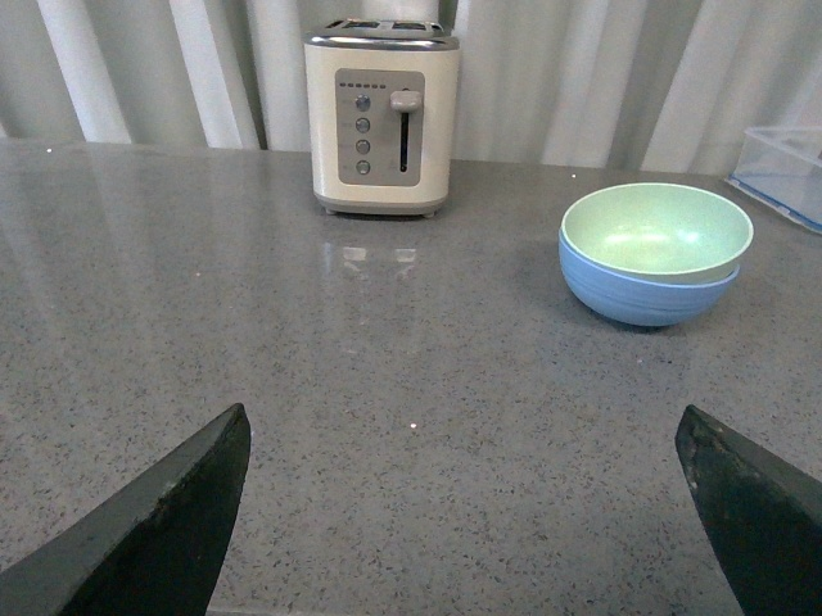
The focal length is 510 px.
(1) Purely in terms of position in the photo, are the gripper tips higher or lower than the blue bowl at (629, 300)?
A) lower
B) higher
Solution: A
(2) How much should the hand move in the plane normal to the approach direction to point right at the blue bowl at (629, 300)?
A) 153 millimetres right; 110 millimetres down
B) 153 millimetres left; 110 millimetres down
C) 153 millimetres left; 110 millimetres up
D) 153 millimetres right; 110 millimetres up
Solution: A
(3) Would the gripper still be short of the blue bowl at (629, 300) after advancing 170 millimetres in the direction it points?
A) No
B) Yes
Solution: B
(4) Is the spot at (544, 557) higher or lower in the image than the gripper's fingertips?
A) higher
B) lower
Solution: B
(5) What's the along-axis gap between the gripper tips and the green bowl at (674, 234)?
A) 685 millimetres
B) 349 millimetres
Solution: B
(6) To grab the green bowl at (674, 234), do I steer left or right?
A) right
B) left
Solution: A
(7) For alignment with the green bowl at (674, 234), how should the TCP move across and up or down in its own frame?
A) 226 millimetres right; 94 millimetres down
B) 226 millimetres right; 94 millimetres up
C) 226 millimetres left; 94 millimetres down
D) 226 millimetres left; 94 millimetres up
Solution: A
